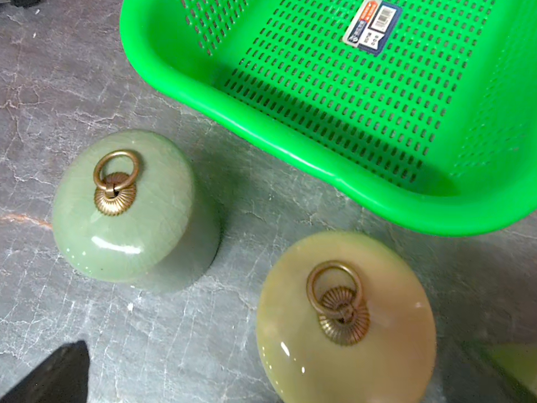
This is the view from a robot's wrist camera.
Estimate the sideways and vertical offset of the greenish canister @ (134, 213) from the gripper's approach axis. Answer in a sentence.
In the gripper's own frame, pointing the fingers straight at the greenish canister @ (134, 213) calls for a shift of 6.5 cm left and 2.3 cm down.
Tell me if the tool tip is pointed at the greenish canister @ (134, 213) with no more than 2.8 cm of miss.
No.
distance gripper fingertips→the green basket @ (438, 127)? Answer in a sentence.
The straight-line distance between the gripper tips and the green basket is 24.8 cm.
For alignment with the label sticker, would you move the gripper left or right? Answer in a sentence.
Horizontally, the label sticker is offset from the gripper to the right.
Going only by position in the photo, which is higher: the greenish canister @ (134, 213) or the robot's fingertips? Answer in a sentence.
In the photo, the greenish canister @ (134, 213) appears higher than the robot's fingertips.
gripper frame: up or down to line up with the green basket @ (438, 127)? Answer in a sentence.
To aim directly at the green basket @ (438, 127), the end effector must shift, in its own frame, down.
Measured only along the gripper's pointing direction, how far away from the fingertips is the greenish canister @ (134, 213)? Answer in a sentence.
Depth-wise, along the approach, the greenish canister @ (134, 213) lies in front of the fingers by 9.5 cm.
